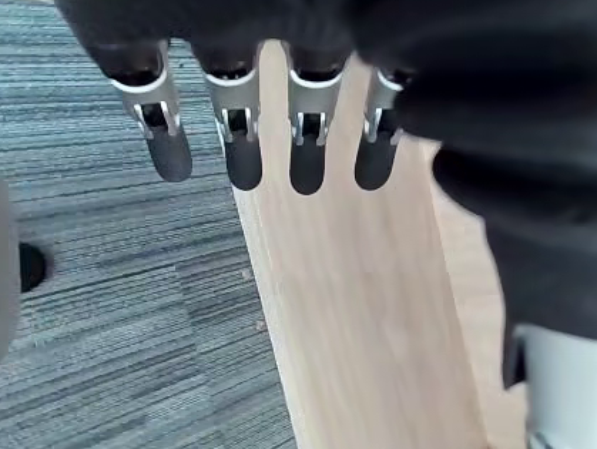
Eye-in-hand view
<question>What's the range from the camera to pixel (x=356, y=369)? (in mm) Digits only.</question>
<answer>660</answer>
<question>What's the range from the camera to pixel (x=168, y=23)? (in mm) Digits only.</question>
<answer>69</answer>
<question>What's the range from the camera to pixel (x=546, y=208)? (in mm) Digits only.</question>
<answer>45</answer>
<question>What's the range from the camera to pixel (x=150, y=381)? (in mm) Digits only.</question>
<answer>563</answer>
